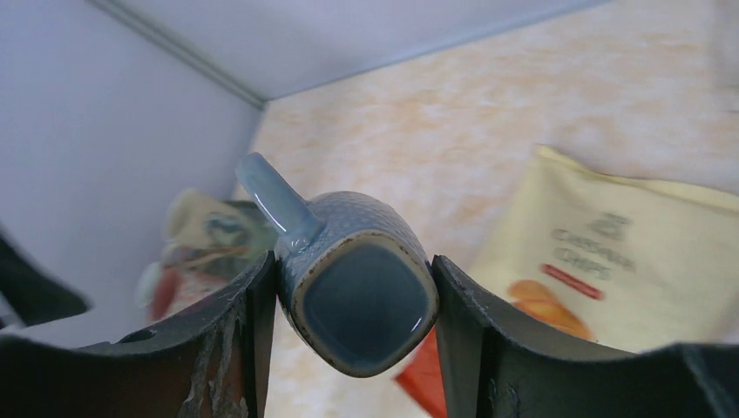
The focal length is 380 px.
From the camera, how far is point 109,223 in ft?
2.284

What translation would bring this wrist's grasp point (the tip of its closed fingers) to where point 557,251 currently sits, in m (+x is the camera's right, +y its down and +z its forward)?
(0.170, 0.015, 0.183)

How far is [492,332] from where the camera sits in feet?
0.251

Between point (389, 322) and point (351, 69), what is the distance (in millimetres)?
649

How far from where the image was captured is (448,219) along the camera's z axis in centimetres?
45.2

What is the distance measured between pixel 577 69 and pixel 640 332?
0.283 m

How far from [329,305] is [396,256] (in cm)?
2.4

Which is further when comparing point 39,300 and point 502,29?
point 502,29

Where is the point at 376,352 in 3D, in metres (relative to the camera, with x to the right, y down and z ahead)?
(0.002, 0.043, 0.115)

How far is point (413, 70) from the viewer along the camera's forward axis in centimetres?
58.7

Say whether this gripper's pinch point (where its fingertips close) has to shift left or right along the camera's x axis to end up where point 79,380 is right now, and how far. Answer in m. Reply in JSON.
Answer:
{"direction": "left", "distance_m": 0.029}

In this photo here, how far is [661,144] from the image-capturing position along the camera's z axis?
33.6cm

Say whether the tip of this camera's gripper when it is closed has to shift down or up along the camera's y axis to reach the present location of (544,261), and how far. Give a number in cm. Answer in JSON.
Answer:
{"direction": "down", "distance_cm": 2.4}

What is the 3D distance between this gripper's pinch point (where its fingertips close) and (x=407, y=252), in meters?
0.038

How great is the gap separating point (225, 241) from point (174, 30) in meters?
0.442

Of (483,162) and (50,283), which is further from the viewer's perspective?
(483,162)

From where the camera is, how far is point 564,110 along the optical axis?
1.331ft

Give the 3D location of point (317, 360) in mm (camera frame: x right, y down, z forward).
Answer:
(-70, 200, 505)

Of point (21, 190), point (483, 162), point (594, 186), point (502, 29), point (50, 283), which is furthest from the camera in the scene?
point (21, 190)

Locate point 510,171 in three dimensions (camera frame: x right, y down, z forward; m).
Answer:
(0.157, -0.044, 0.421)

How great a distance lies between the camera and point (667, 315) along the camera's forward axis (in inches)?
10.71

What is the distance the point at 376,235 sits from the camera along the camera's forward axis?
111mm

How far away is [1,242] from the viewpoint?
0.976 feet

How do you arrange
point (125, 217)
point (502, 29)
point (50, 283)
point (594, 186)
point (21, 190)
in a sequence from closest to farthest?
point (50, 283)
point (594, 186)
point (502, 29)
point (21, 190)
point (125, 217)

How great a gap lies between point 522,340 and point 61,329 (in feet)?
2.735

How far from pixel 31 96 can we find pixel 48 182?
0.141m

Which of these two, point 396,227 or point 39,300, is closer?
point 396,227
